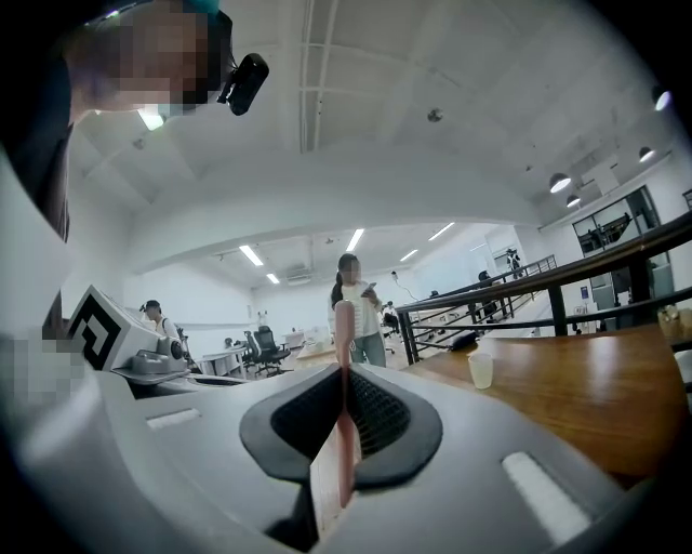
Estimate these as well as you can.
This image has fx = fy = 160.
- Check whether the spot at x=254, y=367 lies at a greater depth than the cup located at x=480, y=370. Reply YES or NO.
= YES
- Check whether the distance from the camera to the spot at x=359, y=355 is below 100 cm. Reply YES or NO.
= NO
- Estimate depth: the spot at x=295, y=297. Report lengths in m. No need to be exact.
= 5.55
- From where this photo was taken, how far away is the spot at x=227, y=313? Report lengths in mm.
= 4371
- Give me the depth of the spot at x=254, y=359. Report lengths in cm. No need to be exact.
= 345
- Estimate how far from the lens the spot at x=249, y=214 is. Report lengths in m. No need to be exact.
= 1.67
